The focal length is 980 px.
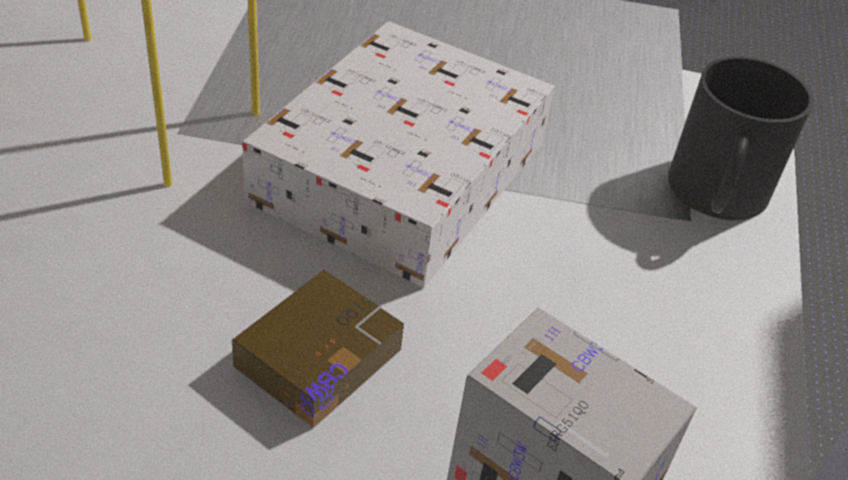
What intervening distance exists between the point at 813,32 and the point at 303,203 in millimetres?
2320

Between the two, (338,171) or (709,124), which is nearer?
(338,171)

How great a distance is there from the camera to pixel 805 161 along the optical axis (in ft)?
7.402

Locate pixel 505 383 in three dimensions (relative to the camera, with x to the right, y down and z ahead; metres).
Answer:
(0.040, 0.070, 0.477)

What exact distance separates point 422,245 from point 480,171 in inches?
3.05

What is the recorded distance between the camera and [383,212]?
2.294 feet

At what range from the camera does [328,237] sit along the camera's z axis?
748 mm

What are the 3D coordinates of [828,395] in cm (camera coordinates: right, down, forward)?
(72.4, 27.8, 176.1)

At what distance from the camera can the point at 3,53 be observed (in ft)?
2.922

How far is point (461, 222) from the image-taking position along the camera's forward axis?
0.742 metres

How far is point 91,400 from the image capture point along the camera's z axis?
2.068 feet

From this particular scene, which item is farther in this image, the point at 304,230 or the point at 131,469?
the point at 304,230

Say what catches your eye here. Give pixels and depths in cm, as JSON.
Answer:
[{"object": "box", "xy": [317, 346], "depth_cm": 64.1}]

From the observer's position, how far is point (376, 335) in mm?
652

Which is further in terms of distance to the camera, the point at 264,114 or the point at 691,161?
the point at 264,114

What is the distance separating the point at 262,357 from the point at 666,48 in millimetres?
573

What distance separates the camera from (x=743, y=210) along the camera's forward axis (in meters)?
0.806

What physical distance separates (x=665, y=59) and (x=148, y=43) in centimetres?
52.5
